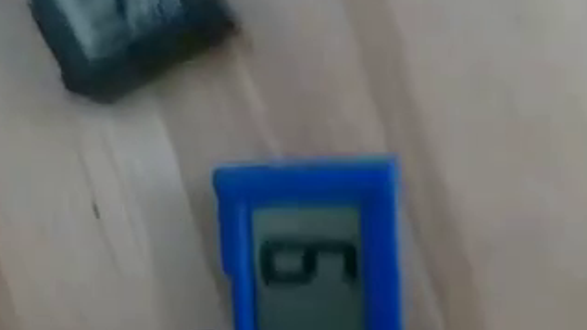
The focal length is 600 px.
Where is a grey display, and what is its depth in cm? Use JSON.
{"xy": [312, 323], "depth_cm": 11.8}
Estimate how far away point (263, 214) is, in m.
0.115
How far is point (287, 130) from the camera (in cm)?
13.0
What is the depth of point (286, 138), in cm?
13.0
